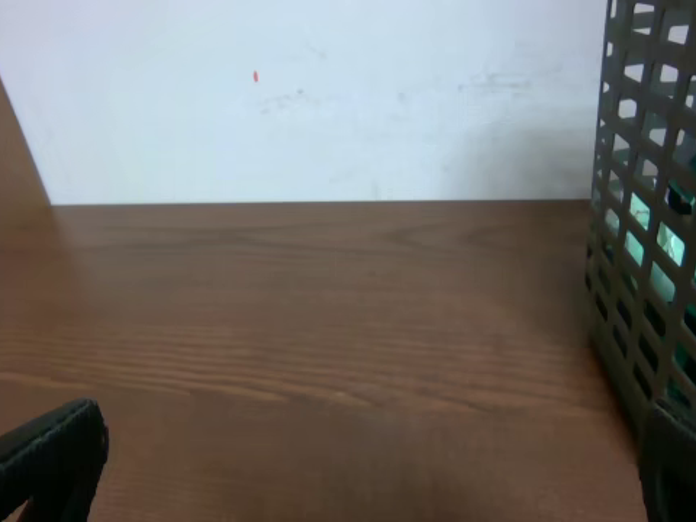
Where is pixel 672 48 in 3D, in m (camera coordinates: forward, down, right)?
(0.219, -0.098, 0.149)

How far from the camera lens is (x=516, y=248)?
51.7 cm

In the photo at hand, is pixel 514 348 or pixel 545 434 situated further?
pixel 514 348

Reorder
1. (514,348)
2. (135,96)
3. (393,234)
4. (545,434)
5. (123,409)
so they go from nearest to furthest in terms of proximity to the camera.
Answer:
(545,434), (123,409), (514,348), (393,234), (135,96)

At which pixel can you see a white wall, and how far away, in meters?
(300, 102), 0.590 meters

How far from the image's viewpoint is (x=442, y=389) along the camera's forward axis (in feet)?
1.15

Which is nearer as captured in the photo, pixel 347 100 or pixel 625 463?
pixel 625 463

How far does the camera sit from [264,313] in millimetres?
444

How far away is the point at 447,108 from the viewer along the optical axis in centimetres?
57.5

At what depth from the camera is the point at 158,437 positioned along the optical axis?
0.33 metres

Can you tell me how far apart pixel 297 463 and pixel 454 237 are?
0.33m

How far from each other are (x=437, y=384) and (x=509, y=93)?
375 mm

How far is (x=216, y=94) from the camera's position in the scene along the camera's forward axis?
0.60m

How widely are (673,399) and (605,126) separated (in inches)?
6.49

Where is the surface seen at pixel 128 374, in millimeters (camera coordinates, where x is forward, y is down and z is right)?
(381, 94, -181)

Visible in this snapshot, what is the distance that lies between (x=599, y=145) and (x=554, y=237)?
0.757 ft

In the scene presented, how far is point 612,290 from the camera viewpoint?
12.27 inches

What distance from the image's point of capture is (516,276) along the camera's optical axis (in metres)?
0.47
